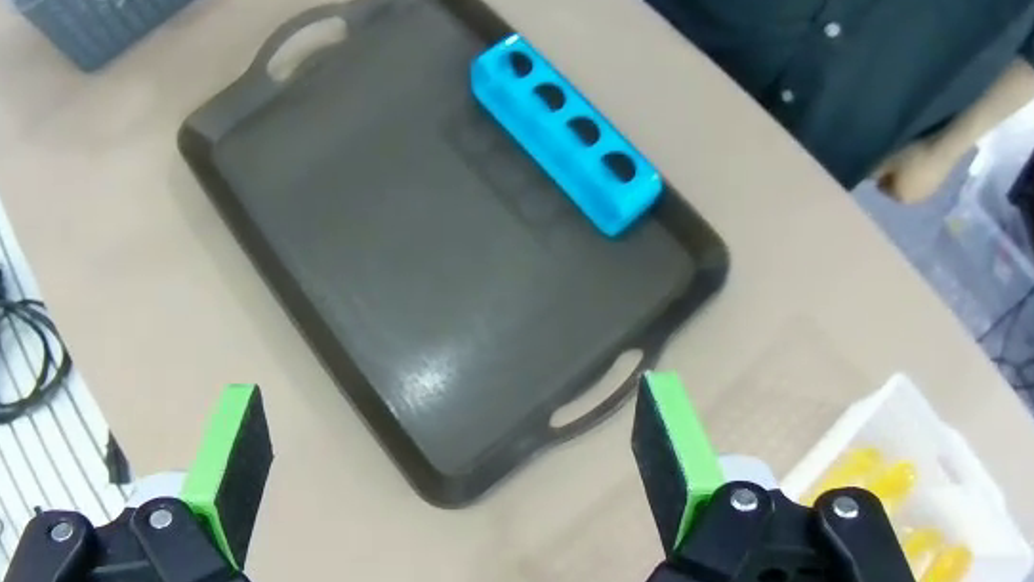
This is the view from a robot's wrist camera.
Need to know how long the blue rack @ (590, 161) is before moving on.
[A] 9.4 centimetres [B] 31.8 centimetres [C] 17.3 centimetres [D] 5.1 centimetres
C
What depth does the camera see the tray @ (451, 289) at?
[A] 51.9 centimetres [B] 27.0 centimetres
A
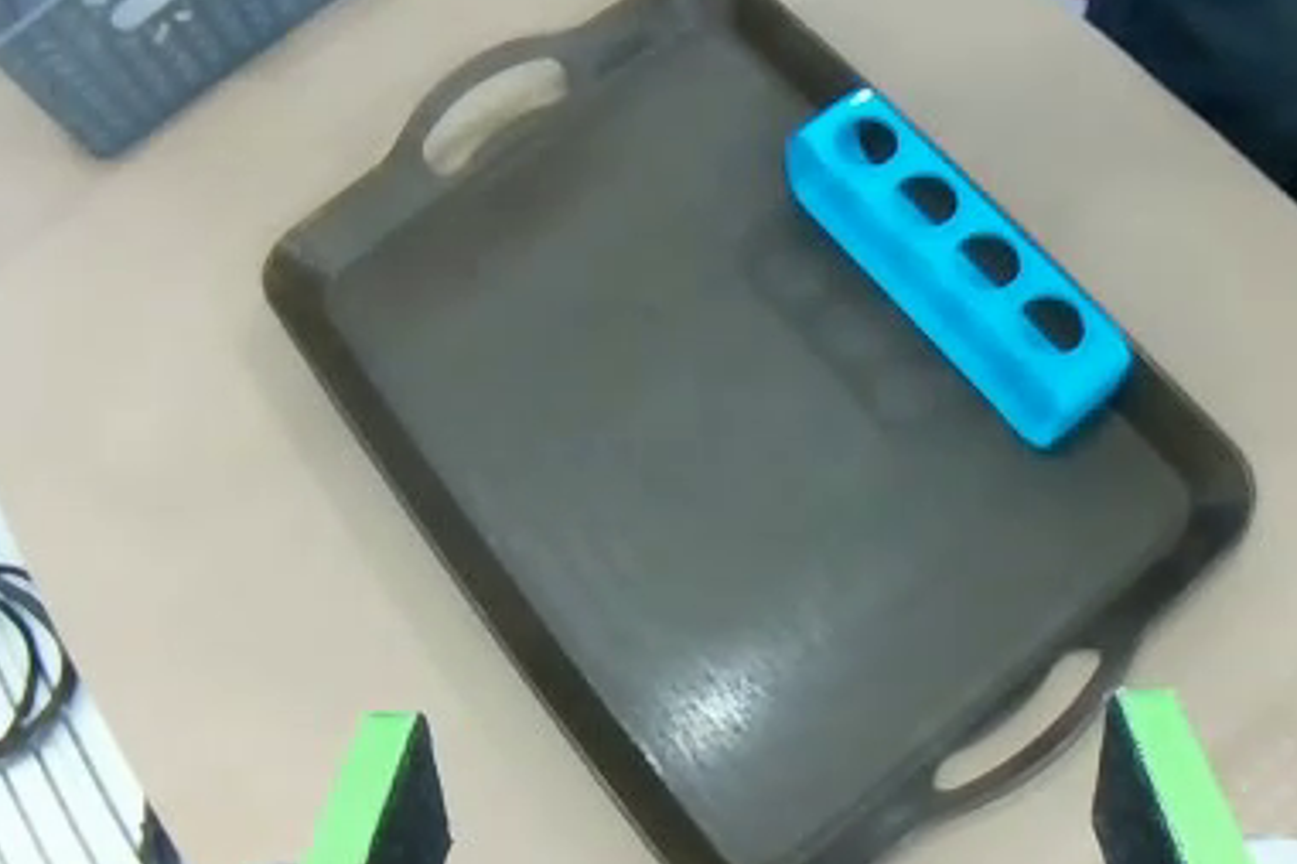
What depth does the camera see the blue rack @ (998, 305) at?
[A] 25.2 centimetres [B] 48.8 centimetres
B
